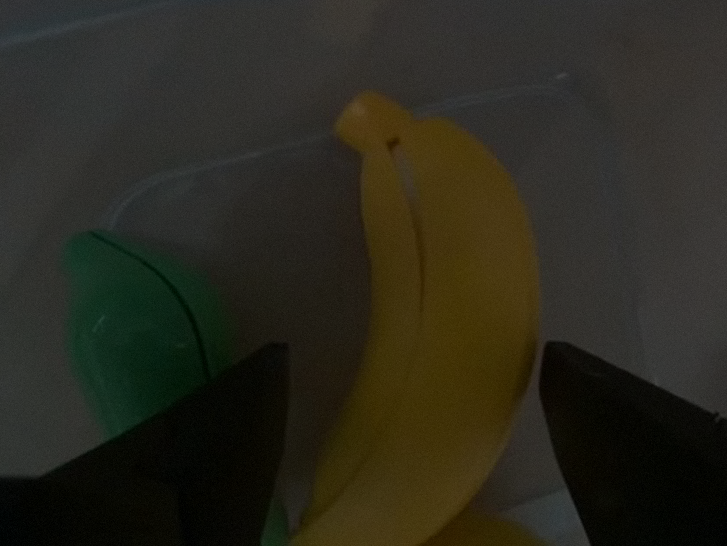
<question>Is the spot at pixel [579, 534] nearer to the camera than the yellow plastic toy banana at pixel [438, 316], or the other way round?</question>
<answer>Closer: the yellow plastic toy banana at pixel [438, 316]</answer>
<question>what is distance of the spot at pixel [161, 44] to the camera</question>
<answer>The camera is 0.115 m from the spot at pixel [161, 44].</answer>
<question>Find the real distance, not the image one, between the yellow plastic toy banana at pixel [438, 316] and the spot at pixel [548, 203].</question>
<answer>Straight line: 0.053 m.</answer>
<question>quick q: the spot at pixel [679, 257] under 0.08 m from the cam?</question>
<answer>No.</answer>
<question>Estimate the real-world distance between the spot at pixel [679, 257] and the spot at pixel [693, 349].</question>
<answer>Around 0.026 m, point to point.</answer>
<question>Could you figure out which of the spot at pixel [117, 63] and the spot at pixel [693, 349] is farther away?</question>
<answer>It would be the spot at pixel [693, 349].</answer>
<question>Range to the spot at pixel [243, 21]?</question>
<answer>0.117 m or so.</answer>
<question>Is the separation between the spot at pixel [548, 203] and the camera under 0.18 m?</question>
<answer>Yes.</answer>
